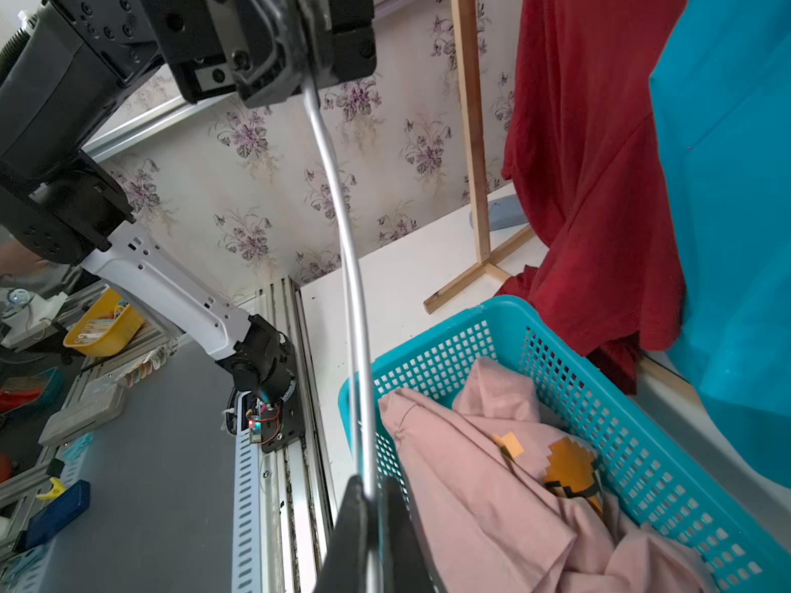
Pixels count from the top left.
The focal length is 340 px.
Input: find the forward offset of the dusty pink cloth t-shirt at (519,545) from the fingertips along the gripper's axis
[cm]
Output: 11.1
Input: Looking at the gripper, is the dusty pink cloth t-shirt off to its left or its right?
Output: right
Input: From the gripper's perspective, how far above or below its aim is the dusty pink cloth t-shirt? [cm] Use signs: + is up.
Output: -21.3
